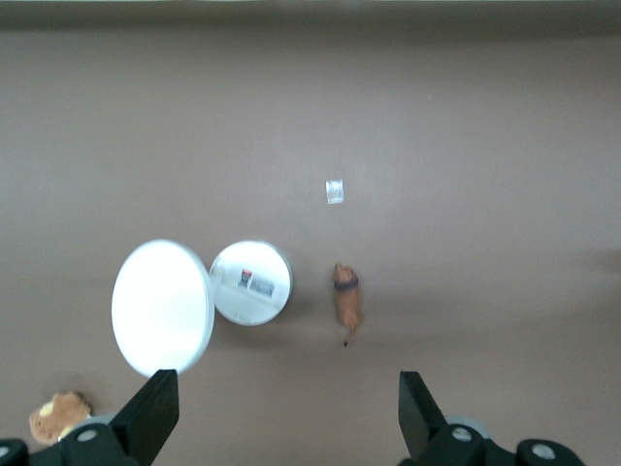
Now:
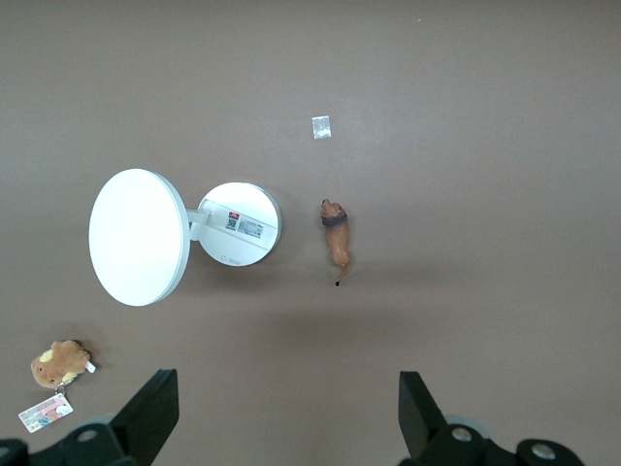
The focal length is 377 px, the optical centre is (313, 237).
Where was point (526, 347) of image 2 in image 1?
[534, 415]
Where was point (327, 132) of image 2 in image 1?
[340, 196]
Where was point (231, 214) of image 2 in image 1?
[244, 272]
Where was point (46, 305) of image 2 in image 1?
[50, 355]
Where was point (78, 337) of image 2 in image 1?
[79, 388]
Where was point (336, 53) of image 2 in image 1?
[351, 124]
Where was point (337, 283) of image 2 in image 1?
[345, 344]
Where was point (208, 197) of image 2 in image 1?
[221, 255]
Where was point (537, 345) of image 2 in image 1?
[545, 414]
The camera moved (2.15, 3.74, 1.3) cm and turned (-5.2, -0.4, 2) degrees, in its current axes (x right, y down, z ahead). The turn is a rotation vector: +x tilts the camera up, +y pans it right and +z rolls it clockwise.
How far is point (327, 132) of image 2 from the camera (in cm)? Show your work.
In image 1: (340, 196)
Lens distortion: small
With the camera's turn undone = (340, 196) rotated by (5.2, 0.4, -2) degrees = (341, 160)
Disparity in y = 160 − 132 = 28 px
Pixels from centre = 160 − 237 = -77 px
Depth = (focal length × move down − pixels from centre × move ahead) / disparity = (377 × 3.74 − (-77) × 1.3) / 28 = (1409.98 − (-100.1)) / 28 = 1510.08 / 28 = 53.9 cm
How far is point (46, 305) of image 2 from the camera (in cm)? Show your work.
In image 1: (50, 355)
Lens distortion: small
With the camera's turn undone = (50, 355) rotated by (5.2, 0.4, -2) degrees = (64, 327)
Disparity in y = 327 − 305 = 22 px
Pixels from centre = 327 − 237 = 90 px
Depth = (focal length × move down − pixels from centre × move ahead) / disparity = (377 × 3.74 − 90 × 1.3) / 22 = (1409.98 − 117) / 22 = 1292.98 / 22 = 58.8 cm
